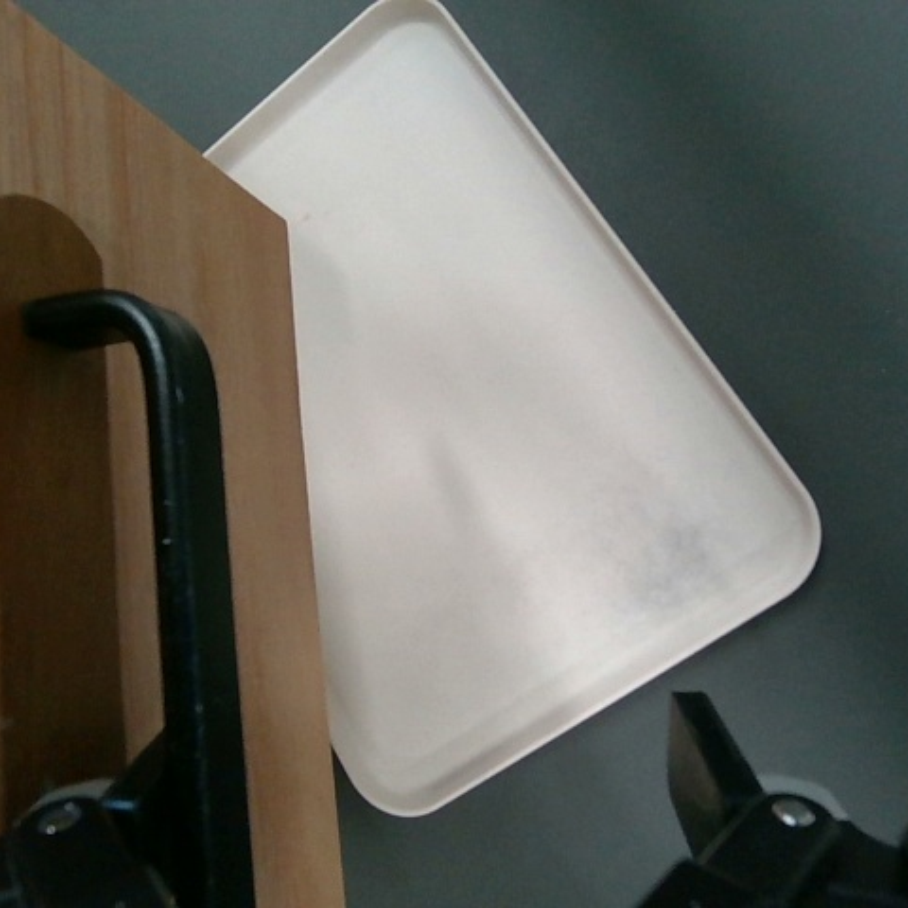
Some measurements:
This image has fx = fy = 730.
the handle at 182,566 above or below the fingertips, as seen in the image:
Above.
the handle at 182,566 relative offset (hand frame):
43 mm to the left / 38 mm up / 27 mm back.
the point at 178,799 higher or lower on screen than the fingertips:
Lower.
